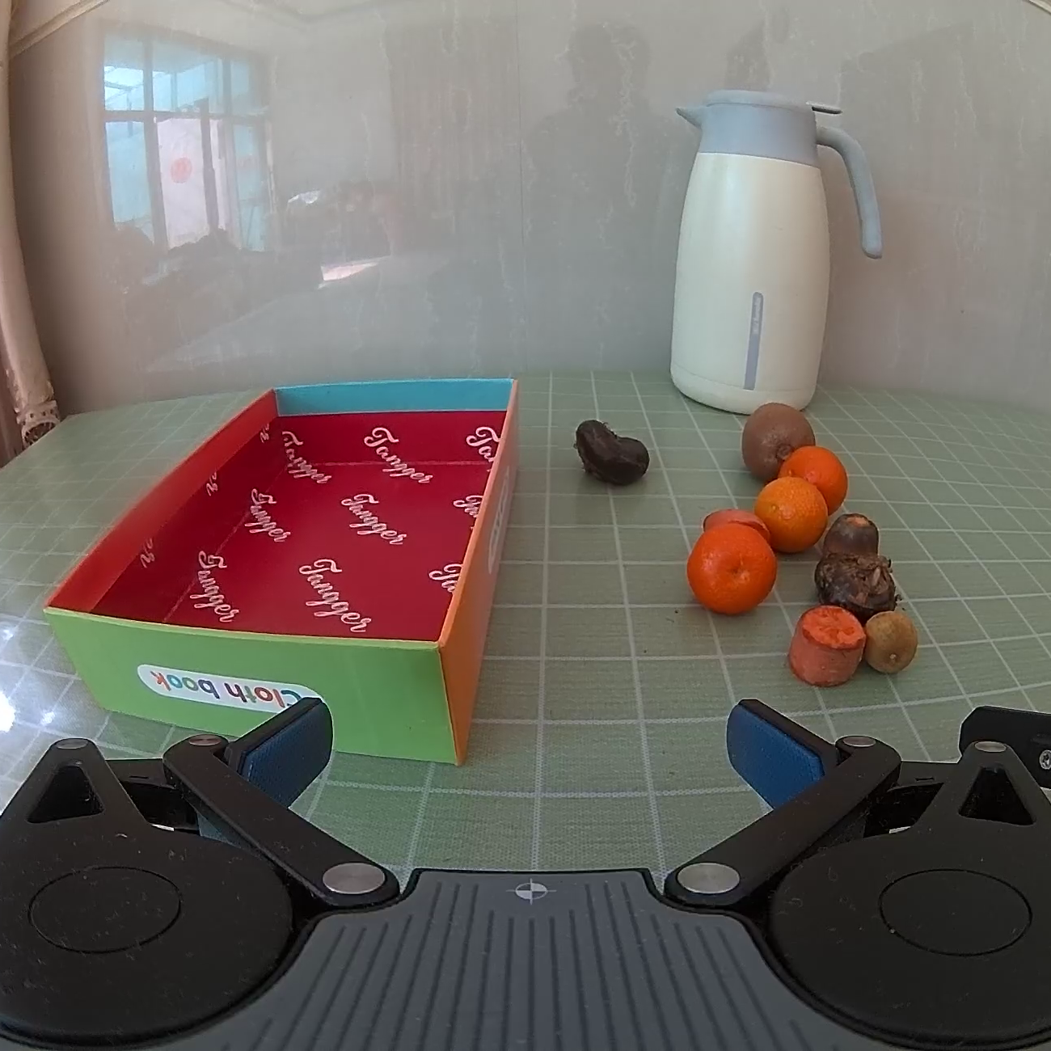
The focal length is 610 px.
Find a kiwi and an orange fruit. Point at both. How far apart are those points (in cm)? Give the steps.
Kiwi: pixel (776, 428), depth ≈ 33.3 cm
Orange fruit: pixel (732, 567), depth ≈ 24.1 cm
Offset in the image plane ≈ 10.2 cm
Depth offset = 33.3 − 24.1 = 9.2 cm
Total distance = √(offset in the image plane² + depth offset²) = √(10.2² + 9.2²) = 13.7 cm
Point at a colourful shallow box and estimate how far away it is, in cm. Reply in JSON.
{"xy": [322, 549], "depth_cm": 30.2}
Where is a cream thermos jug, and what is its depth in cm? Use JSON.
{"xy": [754, 228], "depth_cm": 37.1}
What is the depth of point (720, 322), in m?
0.41
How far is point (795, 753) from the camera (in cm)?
10.0
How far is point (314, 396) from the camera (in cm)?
36.3
